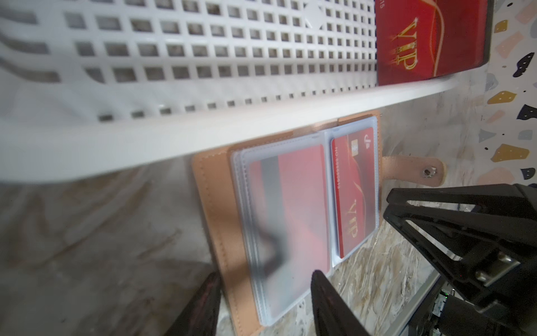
Which way is the red card located at (353, 147) from the fingertips, left or right, and how far (mm)?
63 millimetres to the right
Moving forward 32 millimetres along where it's aimed, does the hand stay short of the red card located at (353, 147)? (Y/N)
Y
how to center the jaws on the white slotted plastic basket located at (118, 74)? left or right, up or down, how much
Answer in mm.
52 millimetres to the left, 88 millimetres up
